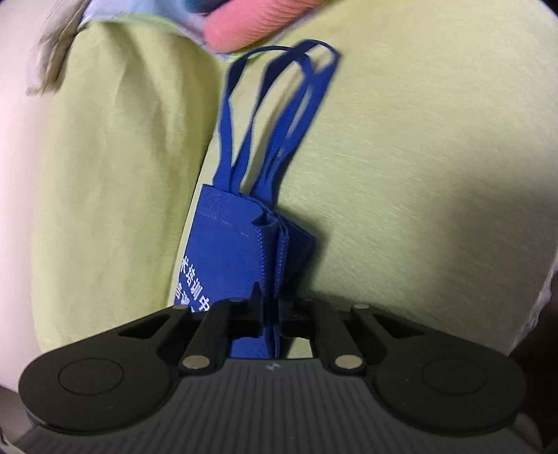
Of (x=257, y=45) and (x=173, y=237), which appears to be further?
(x=173, y=237)

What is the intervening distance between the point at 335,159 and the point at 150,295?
58.8 centimetres

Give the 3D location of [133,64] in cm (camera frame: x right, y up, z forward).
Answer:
(-29.2, 33.3, 37.7)

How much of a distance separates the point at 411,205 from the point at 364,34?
162 millimetres

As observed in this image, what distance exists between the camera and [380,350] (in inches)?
2.49

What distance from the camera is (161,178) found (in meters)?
0.492

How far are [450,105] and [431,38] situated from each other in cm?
5.9

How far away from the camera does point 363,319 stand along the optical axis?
0.079 m

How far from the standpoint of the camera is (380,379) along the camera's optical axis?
0.050 m

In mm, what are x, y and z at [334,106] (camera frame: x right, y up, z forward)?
(42, 94, 179)

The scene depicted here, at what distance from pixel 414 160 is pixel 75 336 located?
844mm

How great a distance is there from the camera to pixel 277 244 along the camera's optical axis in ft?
0.434

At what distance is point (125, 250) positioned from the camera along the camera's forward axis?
0.515 meters

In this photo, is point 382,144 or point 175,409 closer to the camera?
point 175,409

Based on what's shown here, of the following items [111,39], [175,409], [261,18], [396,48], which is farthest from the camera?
[111,39]

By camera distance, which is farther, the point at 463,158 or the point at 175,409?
the point at 463,158

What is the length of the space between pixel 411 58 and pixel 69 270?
720 millimetres

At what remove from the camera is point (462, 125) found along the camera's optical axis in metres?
0.093

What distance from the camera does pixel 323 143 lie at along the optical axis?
0.181 metres

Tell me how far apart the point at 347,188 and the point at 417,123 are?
0.058 metres

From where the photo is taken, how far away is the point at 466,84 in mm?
90

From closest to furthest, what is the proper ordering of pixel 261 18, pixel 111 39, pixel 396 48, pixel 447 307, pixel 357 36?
pixel 447 307, pixel 396 48, pixel 357 36, pixel 261 18, pixel 111 39

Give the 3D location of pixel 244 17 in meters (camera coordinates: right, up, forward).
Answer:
(-0.047, 0.289, 0.261)
